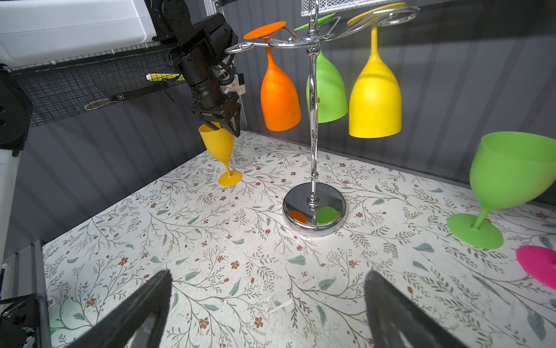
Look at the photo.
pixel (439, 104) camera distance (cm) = 43.5
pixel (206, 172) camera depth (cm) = 65.6
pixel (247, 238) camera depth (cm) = 42.3
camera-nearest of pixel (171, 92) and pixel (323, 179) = pixel (323, 179)
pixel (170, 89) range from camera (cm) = 67.0
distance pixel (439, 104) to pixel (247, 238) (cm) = 50.9
